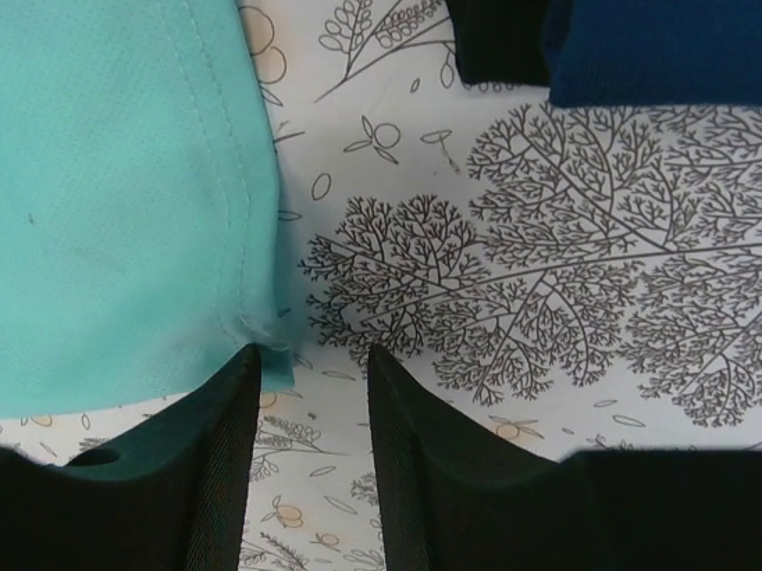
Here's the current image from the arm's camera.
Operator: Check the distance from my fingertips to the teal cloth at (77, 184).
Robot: 77mm away.
